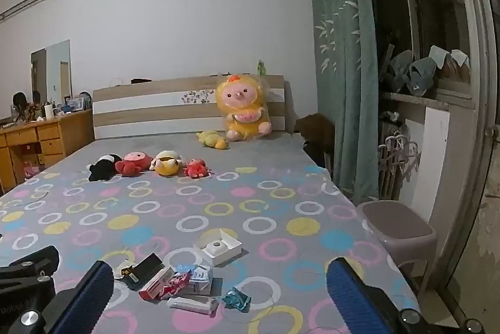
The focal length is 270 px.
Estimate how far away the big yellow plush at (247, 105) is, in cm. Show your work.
Real size ≈ 33.6 cm
Endpoints: (220, 110), (264, 103)
Size in pixels = sqrt((264 - 220)^2 + (110 - 103)^2) = 45 px
Depth = focal length * real size / size in pixels = 270 * 33.6 / 45 = 201.6 cm
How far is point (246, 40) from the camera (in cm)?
201.6
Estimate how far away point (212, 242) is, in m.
0.717
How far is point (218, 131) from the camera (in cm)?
219.6
